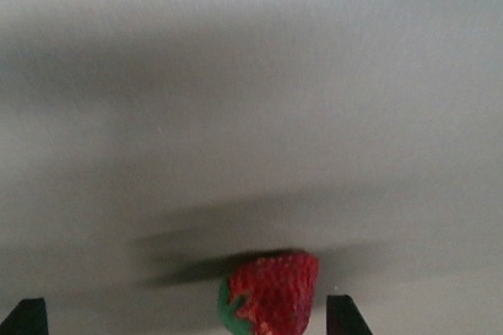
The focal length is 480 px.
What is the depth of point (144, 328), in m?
0.184
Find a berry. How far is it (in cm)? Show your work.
Pixel: (271, 301)
Opposite edges: (217, 300), (313, 300)
Apparent span = 313 - 217 = 96 px
Physical span: about 3.3 cm
Distance = focal length * physical span / apparent span = 480 * 3.3 / 96 = 16.5 cm
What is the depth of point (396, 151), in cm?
16.5
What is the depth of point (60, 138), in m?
0.162
